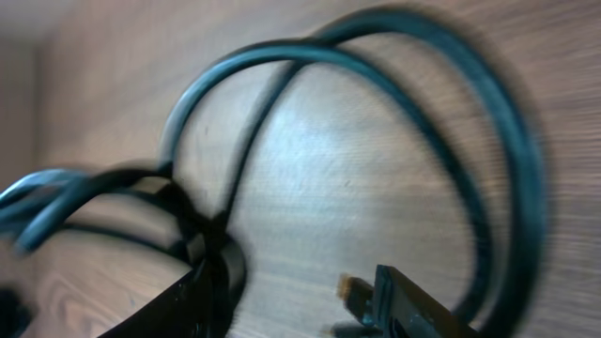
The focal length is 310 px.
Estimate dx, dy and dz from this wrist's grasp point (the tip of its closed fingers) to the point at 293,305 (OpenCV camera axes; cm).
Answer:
(-0.3, 9.4, 19.0)

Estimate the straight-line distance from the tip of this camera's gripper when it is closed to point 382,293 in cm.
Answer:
2.6

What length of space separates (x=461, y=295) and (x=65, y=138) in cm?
76.0

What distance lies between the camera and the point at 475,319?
0.198 meters

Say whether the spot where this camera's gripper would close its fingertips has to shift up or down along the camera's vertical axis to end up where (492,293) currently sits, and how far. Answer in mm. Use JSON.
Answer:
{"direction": "down", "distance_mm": 45}

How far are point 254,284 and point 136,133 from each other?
0.304 meters

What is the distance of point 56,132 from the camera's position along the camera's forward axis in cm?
67.2

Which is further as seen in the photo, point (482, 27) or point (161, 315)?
point (482, 27)

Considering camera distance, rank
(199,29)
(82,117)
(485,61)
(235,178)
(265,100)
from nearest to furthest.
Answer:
(485,61) → (265,100) → (235,178) → (199,29) → (82,117)

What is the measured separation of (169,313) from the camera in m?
0.064

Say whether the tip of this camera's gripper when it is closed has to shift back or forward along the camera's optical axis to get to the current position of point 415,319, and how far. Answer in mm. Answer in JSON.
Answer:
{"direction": "back", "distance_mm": 28}

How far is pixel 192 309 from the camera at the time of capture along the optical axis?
0.076m

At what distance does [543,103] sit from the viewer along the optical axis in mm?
180

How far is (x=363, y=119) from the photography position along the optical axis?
0.247 m

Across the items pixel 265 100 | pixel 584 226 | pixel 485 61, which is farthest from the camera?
pixel 265 100

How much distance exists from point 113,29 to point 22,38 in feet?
1.334

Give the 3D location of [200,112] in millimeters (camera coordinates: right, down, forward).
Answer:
(-118, -68, 370)

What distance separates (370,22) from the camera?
0.245m

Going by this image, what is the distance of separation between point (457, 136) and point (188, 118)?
31.0 centimetres

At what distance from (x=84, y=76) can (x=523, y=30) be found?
0.684 m

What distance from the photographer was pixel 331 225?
0.863ft

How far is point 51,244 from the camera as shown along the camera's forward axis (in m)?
0.681

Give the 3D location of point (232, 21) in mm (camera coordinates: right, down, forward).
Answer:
(-73, -165, 340)

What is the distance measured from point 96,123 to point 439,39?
22.63 inches

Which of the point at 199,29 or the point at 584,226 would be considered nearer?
the point at 584,226

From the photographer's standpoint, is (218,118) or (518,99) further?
(218,118)

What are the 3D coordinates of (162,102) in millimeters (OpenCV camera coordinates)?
(-186, -91, 420)
